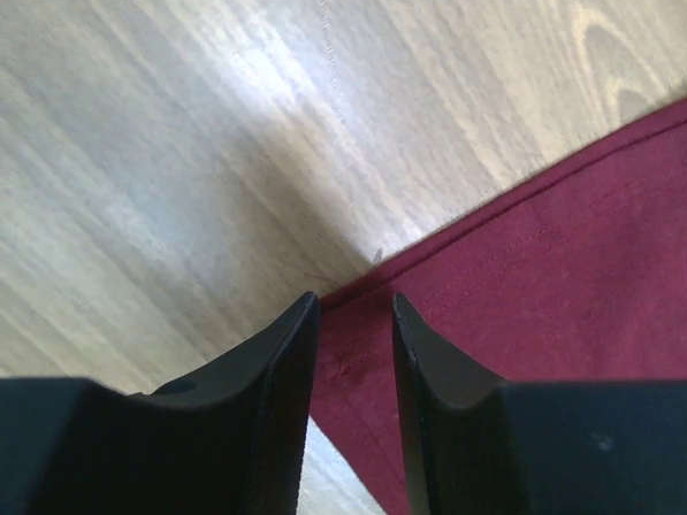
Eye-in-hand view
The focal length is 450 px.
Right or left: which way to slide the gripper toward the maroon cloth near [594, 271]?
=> right
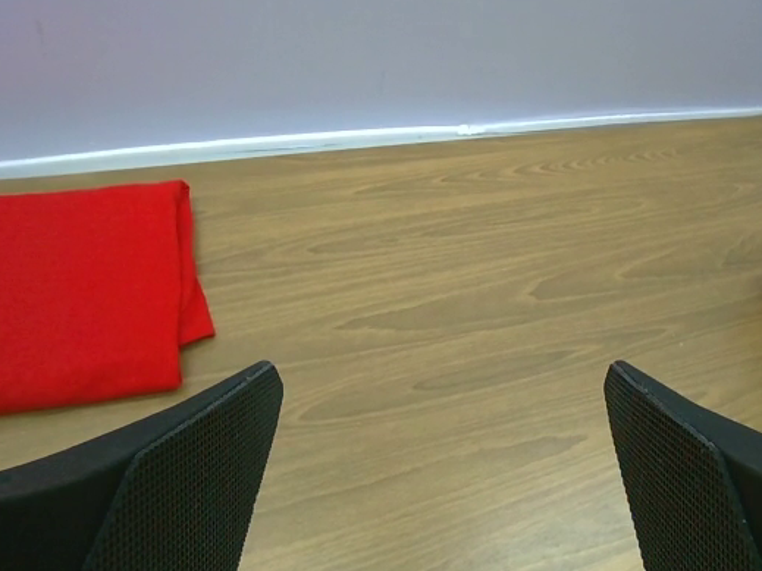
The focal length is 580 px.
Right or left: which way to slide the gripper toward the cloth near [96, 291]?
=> left
